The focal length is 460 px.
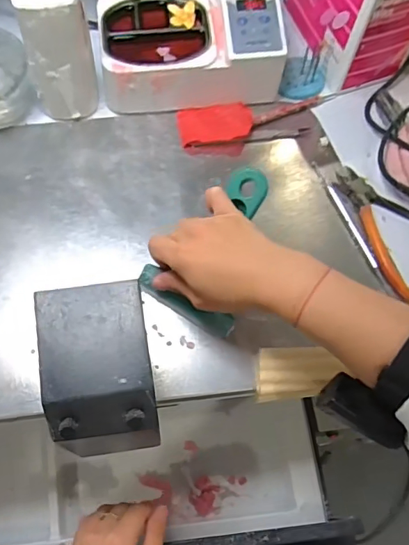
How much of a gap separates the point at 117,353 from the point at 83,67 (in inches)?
12.44

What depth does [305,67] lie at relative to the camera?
0.58 meters

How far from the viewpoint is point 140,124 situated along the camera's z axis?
0.56m

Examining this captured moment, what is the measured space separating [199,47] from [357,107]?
0.18 meters

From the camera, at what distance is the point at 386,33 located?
540mm

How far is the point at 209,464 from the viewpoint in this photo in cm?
52.9

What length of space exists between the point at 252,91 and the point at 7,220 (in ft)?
0.97

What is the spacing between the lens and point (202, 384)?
418 mm

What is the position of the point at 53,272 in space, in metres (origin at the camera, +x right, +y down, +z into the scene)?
(-0.150, 0.004, 0.460)

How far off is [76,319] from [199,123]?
28.9 centimetres

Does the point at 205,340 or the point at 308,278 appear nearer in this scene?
the point at 308,278

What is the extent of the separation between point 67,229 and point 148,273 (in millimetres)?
101

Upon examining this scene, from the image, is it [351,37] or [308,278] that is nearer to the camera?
[308,278]

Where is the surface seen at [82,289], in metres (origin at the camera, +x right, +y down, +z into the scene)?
(-0.095, 0.016, 0.357)

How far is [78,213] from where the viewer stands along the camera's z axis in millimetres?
491

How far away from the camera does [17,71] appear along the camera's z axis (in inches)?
19.88

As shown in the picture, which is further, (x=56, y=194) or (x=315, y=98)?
(x=315, y=98)

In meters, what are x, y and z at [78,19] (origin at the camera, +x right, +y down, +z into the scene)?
(-0.116, -0.216, 0.468)

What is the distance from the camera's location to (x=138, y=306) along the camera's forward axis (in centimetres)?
35.7

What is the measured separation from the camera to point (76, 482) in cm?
51.0

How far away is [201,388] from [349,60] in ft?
1.22

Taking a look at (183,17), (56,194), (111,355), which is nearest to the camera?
(111,355)

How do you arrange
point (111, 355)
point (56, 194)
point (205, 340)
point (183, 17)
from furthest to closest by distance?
point (183, 17)
point (56, 194)
point (205, 340)
point (111, 355)
